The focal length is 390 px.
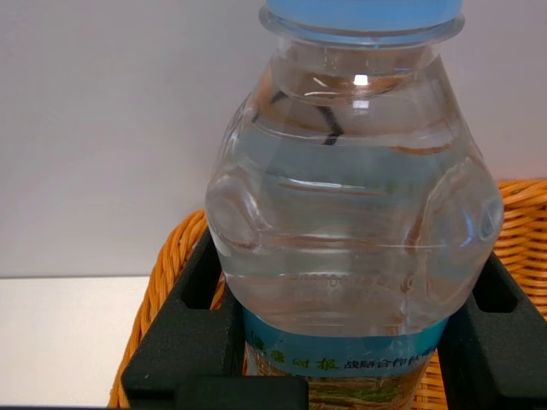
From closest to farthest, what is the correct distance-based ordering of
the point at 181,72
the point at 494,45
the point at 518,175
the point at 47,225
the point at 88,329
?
1. the point at 494,45
2. the point at 181,72
3. the point at 518,175
4. the point at 47,225
5. the point at 88,329

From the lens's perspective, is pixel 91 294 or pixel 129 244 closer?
pixel 129 244

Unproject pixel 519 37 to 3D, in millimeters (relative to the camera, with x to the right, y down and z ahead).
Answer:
(87, -59, 130)

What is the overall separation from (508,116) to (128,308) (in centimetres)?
26.4

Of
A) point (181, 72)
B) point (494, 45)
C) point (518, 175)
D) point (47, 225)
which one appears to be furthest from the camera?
point (47, 225)

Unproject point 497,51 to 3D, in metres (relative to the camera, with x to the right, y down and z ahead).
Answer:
(0.082, -0.056, 0.135)

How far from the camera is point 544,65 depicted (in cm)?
13.7

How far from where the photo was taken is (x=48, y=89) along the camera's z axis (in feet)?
0.55

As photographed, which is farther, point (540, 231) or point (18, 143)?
point (18, 143)

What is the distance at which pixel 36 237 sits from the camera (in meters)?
0.27

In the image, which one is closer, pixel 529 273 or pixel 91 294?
pixel 529 273

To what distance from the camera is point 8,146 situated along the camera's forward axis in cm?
19.9

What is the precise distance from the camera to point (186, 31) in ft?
0.47

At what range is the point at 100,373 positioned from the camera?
257mm

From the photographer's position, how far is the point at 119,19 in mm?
143

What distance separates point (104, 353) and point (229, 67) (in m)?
0.21

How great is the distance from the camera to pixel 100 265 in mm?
293

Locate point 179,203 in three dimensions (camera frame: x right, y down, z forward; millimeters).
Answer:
(-52, -1, 221)

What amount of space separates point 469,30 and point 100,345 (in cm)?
28.1

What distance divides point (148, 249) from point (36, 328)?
110mm

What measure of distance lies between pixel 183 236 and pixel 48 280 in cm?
18.7

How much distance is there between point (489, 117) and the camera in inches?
6.20

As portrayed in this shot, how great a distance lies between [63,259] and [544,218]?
0.30 m
